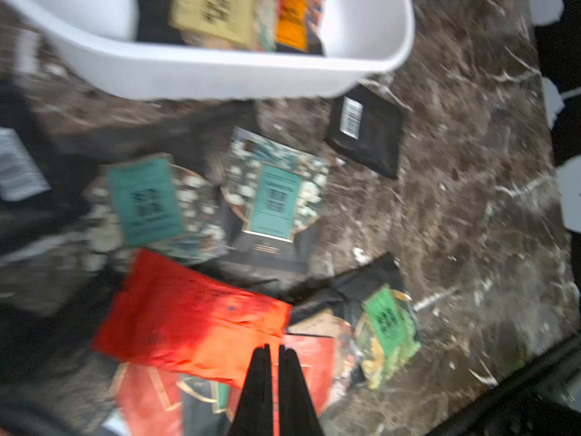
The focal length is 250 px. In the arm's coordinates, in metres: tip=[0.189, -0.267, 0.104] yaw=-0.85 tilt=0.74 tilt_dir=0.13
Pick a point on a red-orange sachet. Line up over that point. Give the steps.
Red-orange sachet: at (194, 313)
Where the gripper would land: (232, 318)
Gap right in the picture ~ -0.022 m
Gap up in the picture ~ 0.005 m
Picture right, in the arm's axes = (cos(yaw), sin(yaw)) = (cos(-0.85), sin(-0.85)) = (0.660, -0.751)
Picture up, in the arm's axes = (-sin(yaw), cos(yaw)) = (0.751, 0.660)
Move = gap right * picture right + gap up * picture up = -0.022 * (0.660, -0.751) + 0.005 * (0.751, 0.660) = (-0.011, 0.020) m
New position = tip + move = (0.189, -0.267) + (-0.011, 0.020) = (0.178, -0.247) m
Length of the move = sqrt((-0.011)**2 + 0.020**2) = 0.023 m
Lined up before the move (within 0.02 m)? 0.023 >= 0.02, so no
